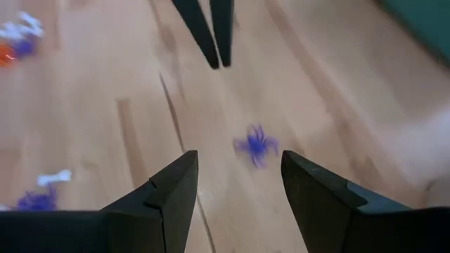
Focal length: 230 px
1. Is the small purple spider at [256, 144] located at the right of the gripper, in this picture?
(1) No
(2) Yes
2
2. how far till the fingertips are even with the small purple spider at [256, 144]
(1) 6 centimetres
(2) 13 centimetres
1
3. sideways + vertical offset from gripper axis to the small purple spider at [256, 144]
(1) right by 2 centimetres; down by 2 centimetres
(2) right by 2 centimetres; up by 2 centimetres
1
